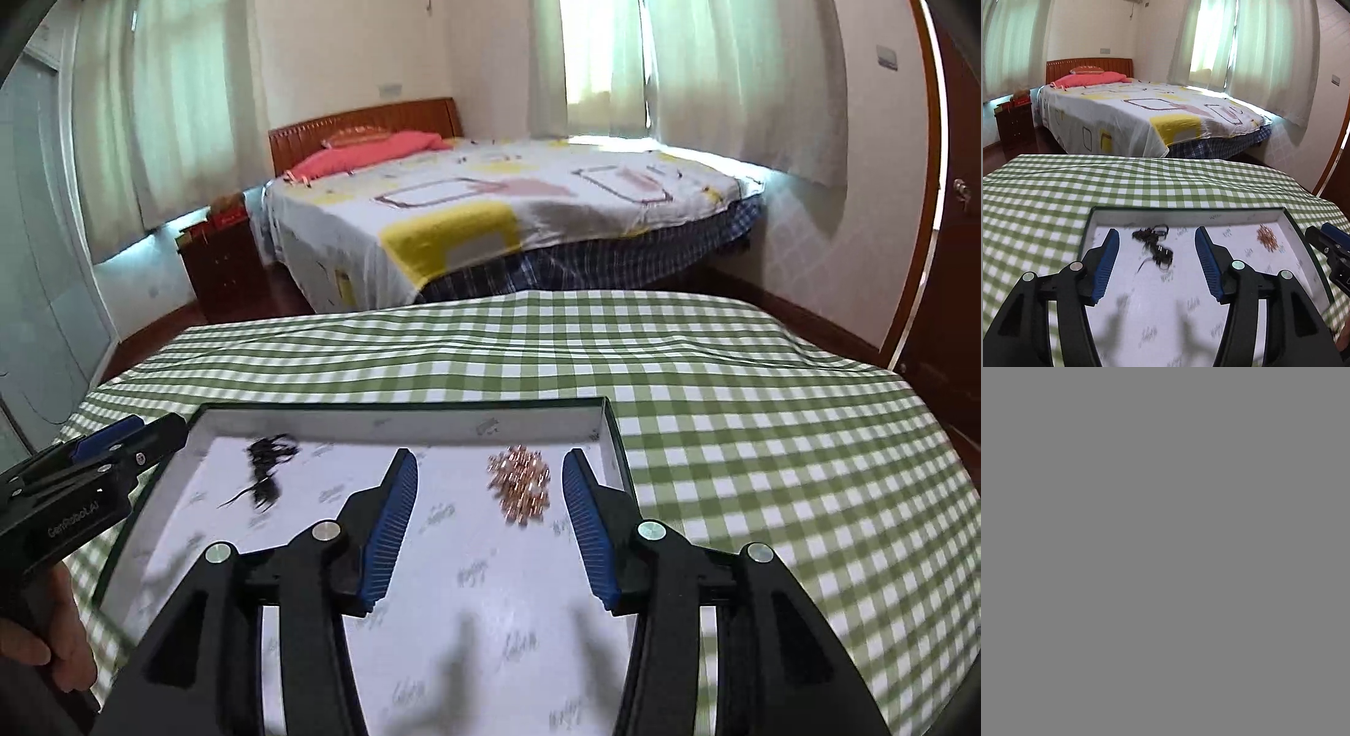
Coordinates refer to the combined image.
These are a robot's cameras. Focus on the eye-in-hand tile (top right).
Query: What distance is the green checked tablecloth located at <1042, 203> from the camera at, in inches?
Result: 9.5 inches
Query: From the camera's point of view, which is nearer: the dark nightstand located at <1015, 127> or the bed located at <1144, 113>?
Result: The bed
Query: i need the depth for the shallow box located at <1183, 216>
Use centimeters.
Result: 24.0 centimeters
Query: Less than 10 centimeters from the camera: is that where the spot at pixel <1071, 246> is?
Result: No
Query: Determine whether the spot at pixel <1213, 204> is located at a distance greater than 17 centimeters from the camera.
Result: Yes
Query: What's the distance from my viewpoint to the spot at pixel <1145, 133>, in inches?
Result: 18.3 inches
